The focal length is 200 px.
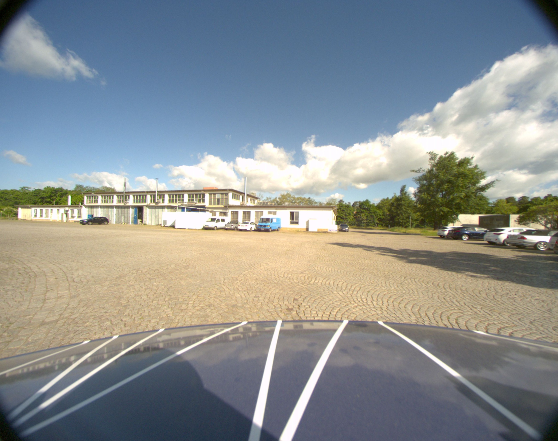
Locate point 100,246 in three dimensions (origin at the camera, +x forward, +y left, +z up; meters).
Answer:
(11.09, 10.16, -1.31)

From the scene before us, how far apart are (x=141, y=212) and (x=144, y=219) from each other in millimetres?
6692

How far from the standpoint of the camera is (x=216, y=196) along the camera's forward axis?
125 feet

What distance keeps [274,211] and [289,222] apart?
10.5 ft

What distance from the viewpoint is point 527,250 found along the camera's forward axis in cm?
1383

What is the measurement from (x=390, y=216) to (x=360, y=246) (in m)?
53.6

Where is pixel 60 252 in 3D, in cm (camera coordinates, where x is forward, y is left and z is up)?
(904, 1011, -138)

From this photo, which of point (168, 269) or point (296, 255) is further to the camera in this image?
point (296, 255)

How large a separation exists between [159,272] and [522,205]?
334 feet

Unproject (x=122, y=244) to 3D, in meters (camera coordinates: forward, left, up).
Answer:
(11.90, 9.58, -1.31)

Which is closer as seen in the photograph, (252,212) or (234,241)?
(234,241)

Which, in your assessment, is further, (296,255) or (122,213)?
(122,213)

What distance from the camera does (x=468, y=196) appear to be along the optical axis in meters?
24.7

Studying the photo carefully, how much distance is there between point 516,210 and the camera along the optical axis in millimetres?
61402

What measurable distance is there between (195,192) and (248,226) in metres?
18.1

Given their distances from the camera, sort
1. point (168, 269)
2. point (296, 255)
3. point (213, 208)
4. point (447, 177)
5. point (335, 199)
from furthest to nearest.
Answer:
1. point (335, 199)
2. point (213, 208)
3. point (447, 177)
4. point (296, 255)
5. point (168, 269)

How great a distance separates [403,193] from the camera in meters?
58.0

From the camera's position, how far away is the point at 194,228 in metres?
30.1

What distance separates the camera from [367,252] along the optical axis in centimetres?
1285

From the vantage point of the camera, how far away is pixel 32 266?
22.1ft

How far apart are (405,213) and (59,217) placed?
93.8 metres

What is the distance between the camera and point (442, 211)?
84.8 feet

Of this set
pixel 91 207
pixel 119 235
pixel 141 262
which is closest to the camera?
pixel 141 262
